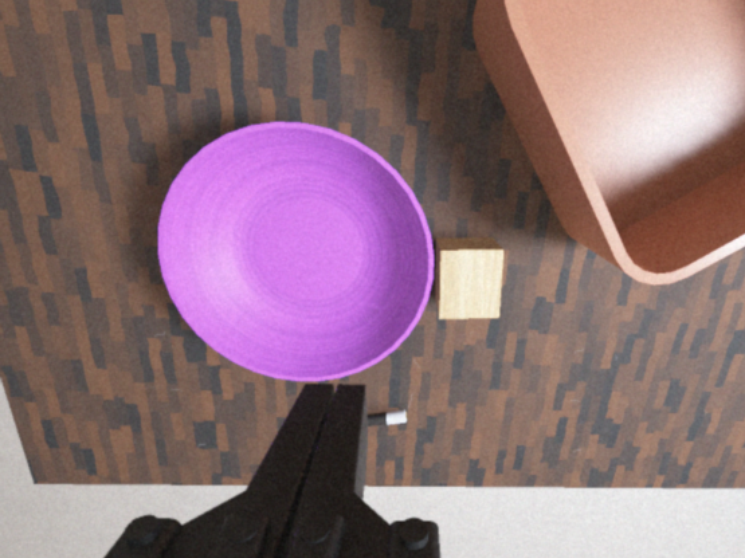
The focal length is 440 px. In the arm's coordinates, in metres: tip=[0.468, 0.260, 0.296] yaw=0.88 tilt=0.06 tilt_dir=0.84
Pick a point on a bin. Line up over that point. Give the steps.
Bin: pixel (678, 105)
Going straight down, the gripper lands at: (374, 225)
Gap right in the picture ≈ 0.214 m
Gap up in the picture ≈ 0.086 m
Picture right, in the arm's axes = (cos(yaw), sin(yaw)) = (cos(0.88), sin(0.88)) = (0.637, 0.771)
Picture up, in the arm's axes = (-sin(yaw), cos(yaw)) = (-0.771, 0.637)
Move = gap right * picture right + gap up * picture up = 0.214 * (0.637, 0.771) + 0.086 * (-0.771, 0.637) = (0.070, 0.220) m
Goal = tip + move = (0.468, 0.260) + (0.070, 0.220) = (0.538, 0.480) m
Length of the move = sqrt(0.070^2 + 0.220^2) = 0.231 m
Lined up before the move (within 0.02 m)? 0.231 >= 0.02, so no
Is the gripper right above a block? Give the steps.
Block: pixel (469, 278)
Going straight down, the gripper lands at: (374, 225)
Gap right in the picture ≈ 0.067 m
Gap up in the picture ≈ -0.030 m
Picture right, in the arm's axes = (cos(yaw), sin(yaw)) = (cos(0.88), sin(0.88)) = (0.637, 0.771)
Picture up, in the arm's axes = (-sin(yaw), cos(yaw)) = (-0.771, 0.637)
Move = gap right * picture right + gap up * picture up = 0.067 * (0.637, 0.771) + (-0.030) * (-0.771, 0.637) = (0.066, 0.033) m
Goal = tip + move = (0.468, 0.260) + (0.066, 0.033) = (0.534, 0.293) m
Length of the move = sqrt(0.066^2 + 0.033^2) = 0.074 m
Lined up (within 0.02 m)? 0.074 >= 0.02, so no
